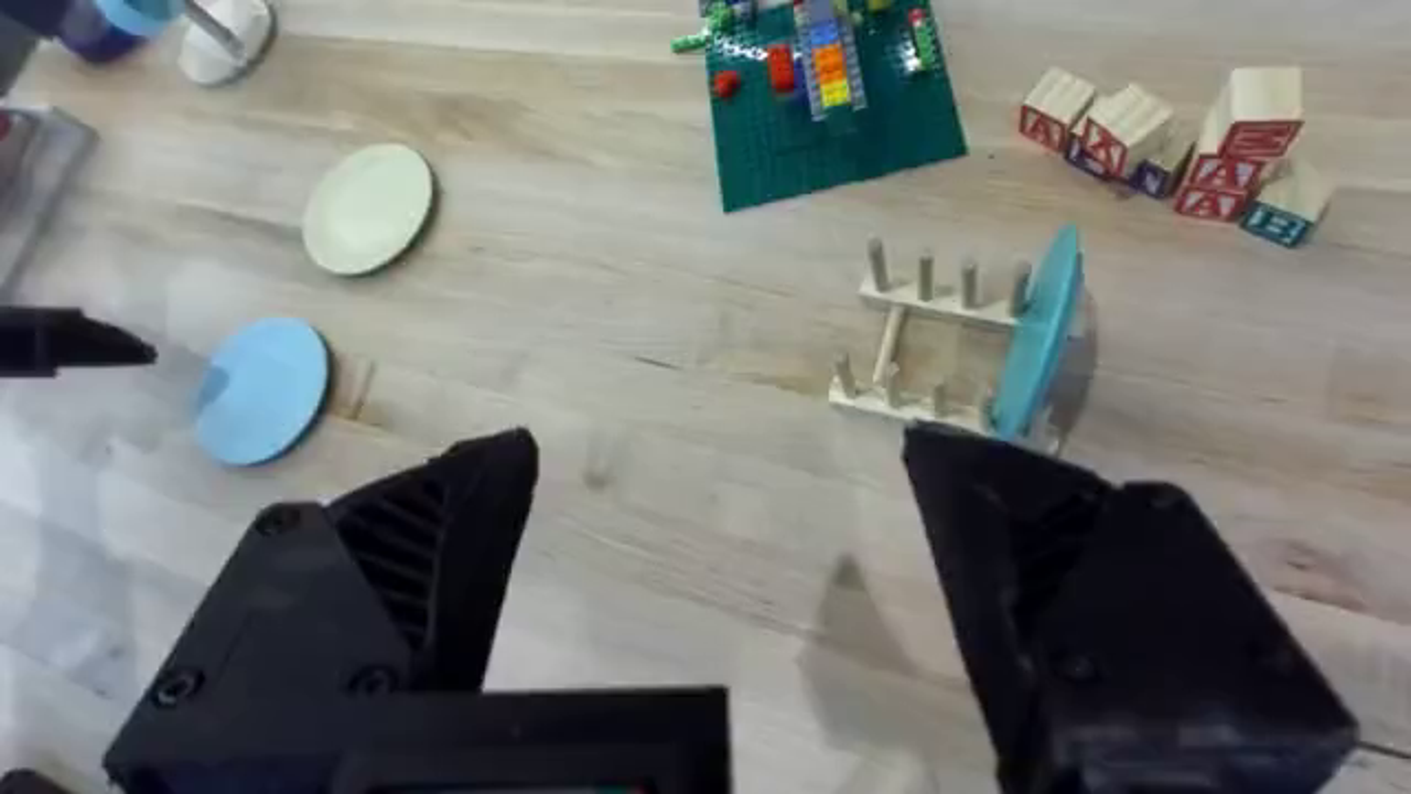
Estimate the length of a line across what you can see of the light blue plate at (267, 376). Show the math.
Real span ≈ 11.5 cm
Edge pixels: (238, 464), (286, 318)
Span in pixels = sqrt((286 - 238)^2 + (464 - 318)^2) = 154 px
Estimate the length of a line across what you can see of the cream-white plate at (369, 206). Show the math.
Real span ≈ 11.6 cm
Edge pixels: (315, 263), (421, 156)
Span in pixels = sqrt((421 - 315)^2 + (263 - 156)^2) = 151 px
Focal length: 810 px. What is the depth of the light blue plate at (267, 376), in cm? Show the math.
Distance = focal length * real span / span in pixels = 810 * 11.5 / 154 = 60.5 cm
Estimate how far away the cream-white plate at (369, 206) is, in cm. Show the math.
Distance = focal length * real span / span in pixels = 810 * 11.6 / 151 = 62.2 cm
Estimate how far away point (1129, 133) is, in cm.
41.9
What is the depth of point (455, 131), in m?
0.638
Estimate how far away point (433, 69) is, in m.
0.668
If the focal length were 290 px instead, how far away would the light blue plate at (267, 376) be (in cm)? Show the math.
Distance = focal length * real span / span in pixels = 290 * 11.5 / 154 = 21.7 cm
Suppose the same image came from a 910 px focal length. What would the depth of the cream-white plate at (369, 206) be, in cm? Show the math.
Distance = focal length * real span / span in pixels = 910 * 11.6 / 151 = 69.9 cm
